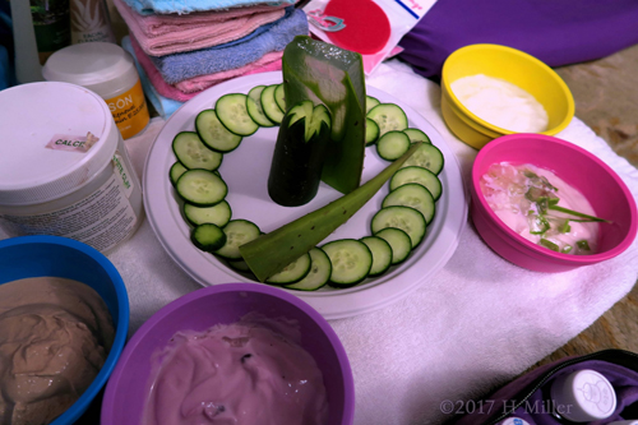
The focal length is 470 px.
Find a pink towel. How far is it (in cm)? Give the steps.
Position in the image: (202, 81)
Edges: (148, 78), (280, 69)
Span in the image = √((280 − 148)² + (78 − 69)²) = 132 px
Real span ≈ 12.3 cm
Depth = focal length × real span ÷ span in the image = 470 × 12.3 ÷ 132 = 43.8 cm
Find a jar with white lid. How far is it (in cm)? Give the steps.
Position in the image: (103, 81)
Edges: (61, 49), (148, 116)
Span in the image = √((148 − 61)² + (116 − 49)²) = 110 px
Real span ≈ 9.1 cm
Depth = focal length × real span ÷ span in the image = 470 × 9.1 ÷ 110 = 38.9 cm
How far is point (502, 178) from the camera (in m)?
0.429
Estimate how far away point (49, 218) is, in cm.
30.1
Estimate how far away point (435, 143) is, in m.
0.446
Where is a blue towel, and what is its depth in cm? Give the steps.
Position in the image: (232, 50)
Edges: (162, 74), (306, 24)
Span in the image = √((306 − 162)² + (74 − 24)²) = 152 px
Real span ≈ 14.1 cm
Depth = focal length × real span ÷ span in the image = 470 × 14.1 ÷ 152 = 43.6 cm
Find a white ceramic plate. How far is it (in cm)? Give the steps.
Position in the image: (274, 215)
Edges: (144, 171), (456, 245)
Span in the image = √((456 − 144)² + (245 − 171)²) = 321 px
Real span ≈ 25.7 cm
Depth = focal length × real span ÷ span in the image = 470 × 25.7 ÷ 321 = 37.6 cm
